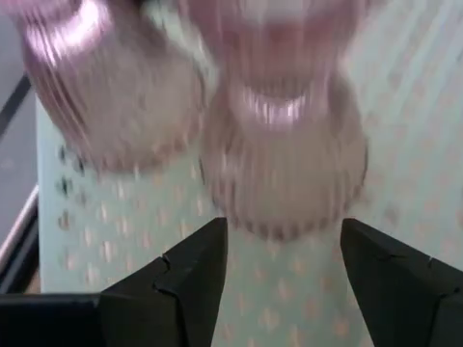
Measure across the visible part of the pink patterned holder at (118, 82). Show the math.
Actual span ≈ 5.5 cm
Opposite edges: (40, 99), (169, 41)
Span in pixels = √((169 − 40)² + (99 − 41)²) = 141 px
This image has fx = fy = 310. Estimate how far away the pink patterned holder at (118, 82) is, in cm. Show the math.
Depth = focal length × actual span / span in pixels = 310 × 5.5 / 141 = 12.1 cm
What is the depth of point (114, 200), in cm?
13.4
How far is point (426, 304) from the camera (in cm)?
6.1
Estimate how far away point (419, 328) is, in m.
0.064
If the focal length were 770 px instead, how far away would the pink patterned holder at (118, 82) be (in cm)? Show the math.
Depth = focal length × actual span / span in pixels = 770 × 5.5 / 141 = 30.0 cm
